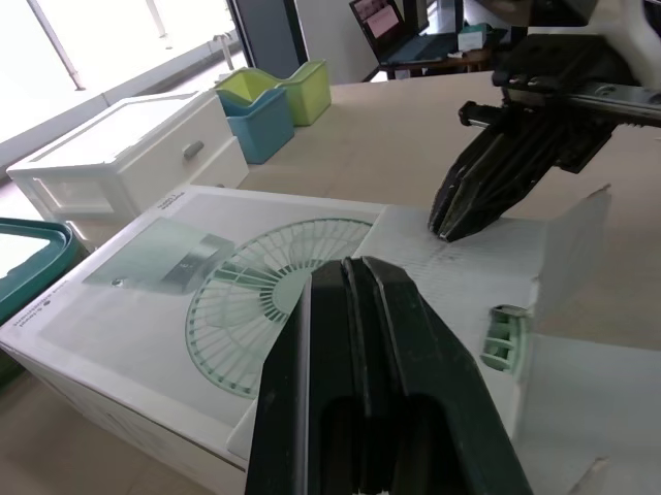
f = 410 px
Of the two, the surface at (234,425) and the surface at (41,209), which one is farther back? The more distant is the surface at (41,209).
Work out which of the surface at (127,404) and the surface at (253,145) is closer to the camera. It looks like the surface at (127,404) is nearer.
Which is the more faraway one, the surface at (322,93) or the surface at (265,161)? Farther: the surface at (322,93)
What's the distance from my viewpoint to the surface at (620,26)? Around 6.2 inches.
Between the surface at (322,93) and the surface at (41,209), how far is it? It's about 14.3 inches.
